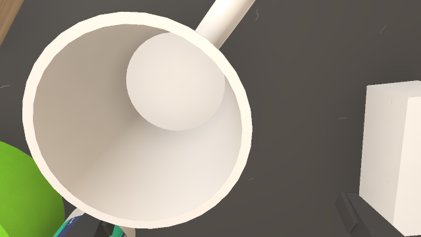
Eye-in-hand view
Q: what depth is the mug at pixel (140, 116) at
A: Estimated at 16.7 centimeters.
Q: what depth is the block at pixel (393, 154) at
A: Estimated at 14.8 centimeters.
Q: what depth is the spot at (59, 224) at
A: Estimated at 19.0 centimeters.
Q: what depth is the spot at (68, 226) at
A: Estimated at 16.8 centimeters.
Q: what depth is the spot at (195, 16) at
A: Estimated at 15.5 centimeters.
Q: what depth is the spot at (370, 128) at
A: Estimated at 16.8 centimeters.
Q: How far would I have to move to get from the block at pixel (393, 154) to the mug at pixel (140, 116) in a straight line?
A: Roughly 15.2 centimeters.
Q: How far away from the viewer does the spot at (393, 219) sit?
A: Maybe 15.4 centimeters.
